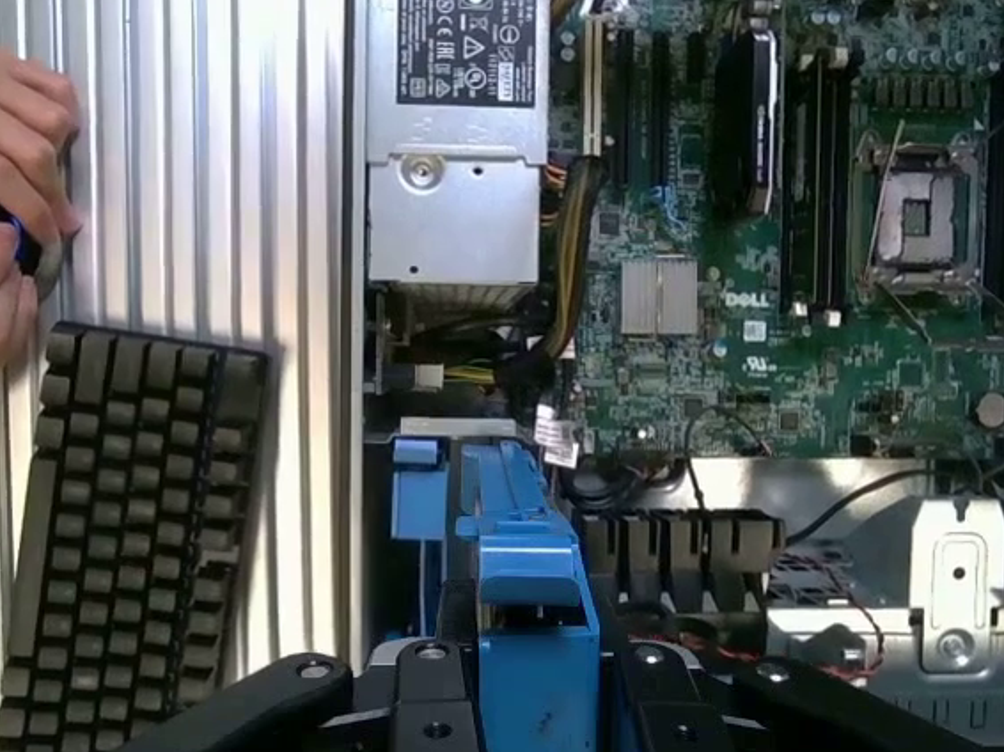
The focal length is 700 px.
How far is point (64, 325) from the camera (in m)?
0.397
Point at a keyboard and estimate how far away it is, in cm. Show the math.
Pixel: (128, 559)
Edges: (17, 561), (233, 593)
Size in pixels = sqrt((233 - 17)**2 + (593 - 561)**2) = 218 px
Actual size ~ 12.3 cm
Depth = focal length * actual size / size in pixels = 700 * 12.3 / 218 = 39.5 cm
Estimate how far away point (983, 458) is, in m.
0.421
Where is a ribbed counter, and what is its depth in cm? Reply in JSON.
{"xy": [286, 167], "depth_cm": 42.3}
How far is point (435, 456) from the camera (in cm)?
26.6
